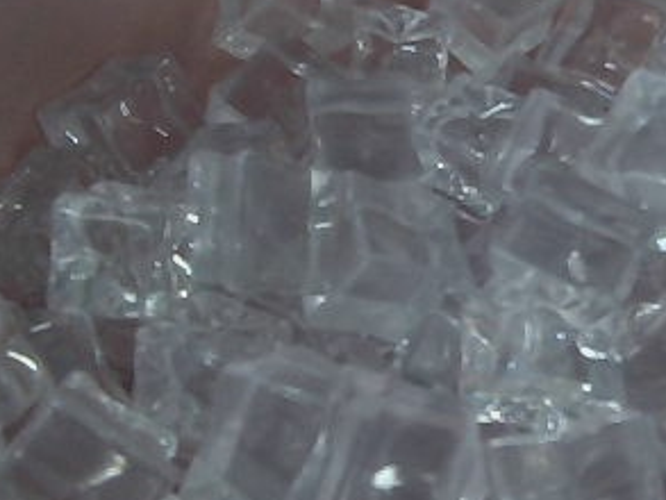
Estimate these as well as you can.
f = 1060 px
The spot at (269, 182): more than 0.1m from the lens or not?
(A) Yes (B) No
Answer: A
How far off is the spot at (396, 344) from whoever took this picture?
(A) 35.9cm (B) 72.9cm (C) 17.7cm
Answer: C
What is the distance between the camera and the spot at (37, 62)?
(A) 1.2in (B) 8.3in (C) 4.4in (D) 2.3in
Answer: B
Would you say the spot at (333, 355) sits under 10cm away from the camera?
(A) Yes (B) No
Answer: B
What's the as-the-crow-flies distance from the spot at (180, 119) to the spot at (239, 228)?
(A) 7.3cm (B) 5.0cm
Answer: B
